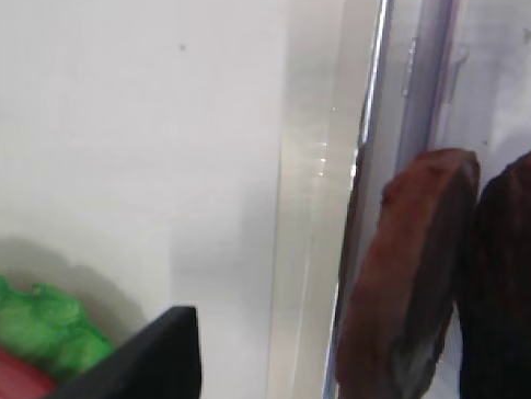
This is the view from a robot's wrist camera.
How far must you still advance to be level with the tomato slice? Around 0.036 m forward.
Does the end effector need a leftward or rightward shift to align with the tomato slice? Going by the photo, left.
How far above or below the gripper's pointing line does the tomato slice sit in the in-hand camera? You need 0.040 m down.
